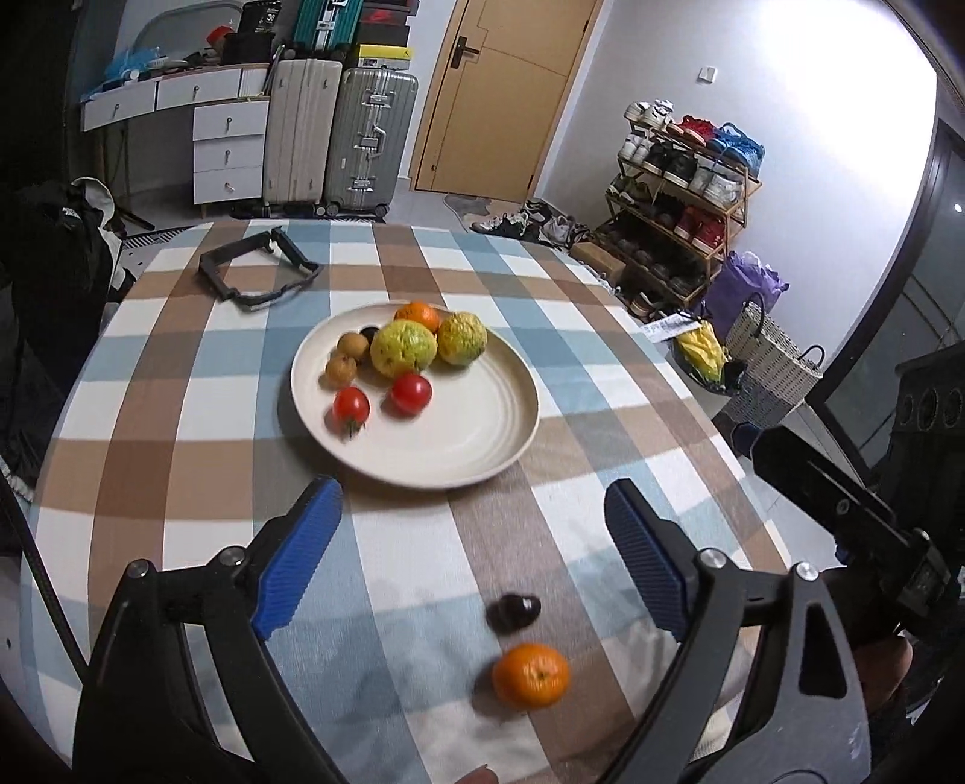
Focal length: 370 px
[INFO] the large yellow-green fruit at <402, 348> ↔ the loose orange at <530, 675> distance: 9.2 in
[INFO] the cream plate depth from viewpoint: 11.8 in
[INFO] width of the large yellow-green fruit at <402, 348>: 1.9 in
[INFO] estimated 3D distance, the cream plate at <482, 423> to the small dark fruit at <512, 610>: 6.1 in
